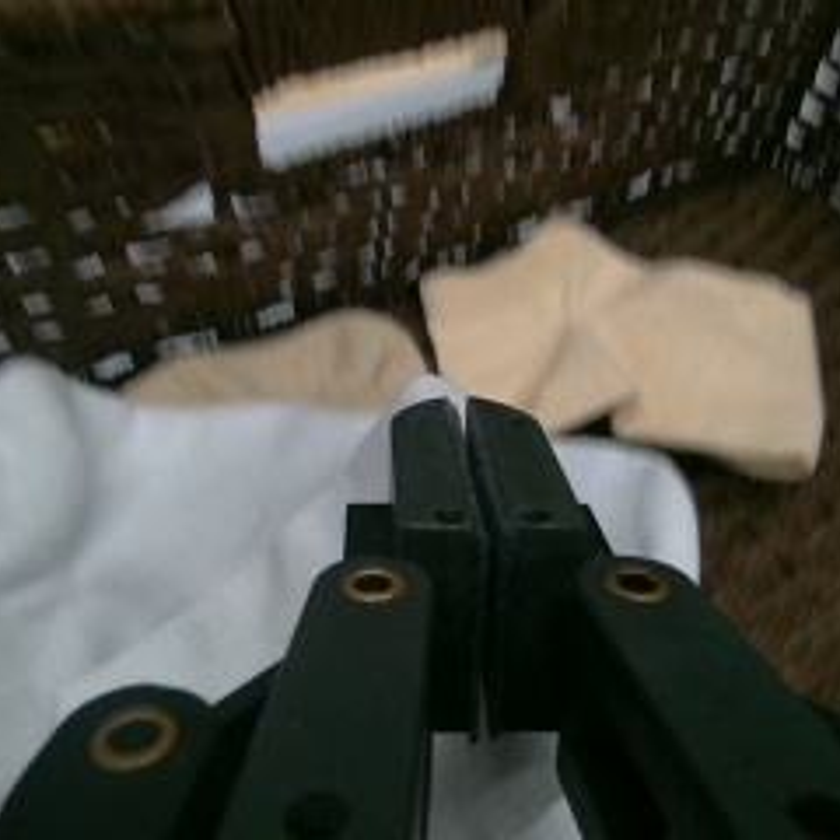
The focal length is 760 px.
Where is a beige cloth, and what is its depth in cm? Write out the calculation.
Pixel: (582, 330)
Edge pixels: (423, 282), (819, 399)
Apparent size = √((819 - 423)² + (399 - 282)²) = 413 px
Real size ≈ 12.2 cm
Depth = focal length × real size / apparent size = 760 × 12.2 / 413 = 22.5 cm
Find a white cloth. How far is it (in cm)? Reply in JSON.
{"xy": [85, 551], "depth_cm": 16.3}
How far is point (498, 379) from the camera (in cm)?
23.0
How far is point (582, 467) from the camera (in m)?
0.196
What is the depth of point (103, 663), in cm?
15.6
